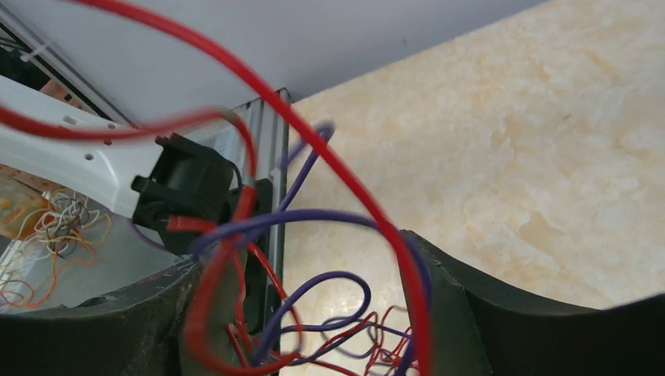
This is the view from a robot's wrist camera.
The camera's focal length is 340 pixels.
In this image, the depth of point (488, 86) is roughly 40.2 cm.
The estimated depth of point (426, 255) from the camera is 11.0 cm.
Measured from the camera, point (413, 172) is 37.0 cm away.
When point (44, 280) and point (448, 320) are compared by camera distance, the farther is point (44, 280).
From where the picture was taken, point (332, 120) is about 48.6 cm away.
Along the camera's viewing axis, point (601, 36) is 37.7 cm out.
Straight-line distance, point (413, 172) to point (44, 280): 57.6 cm.
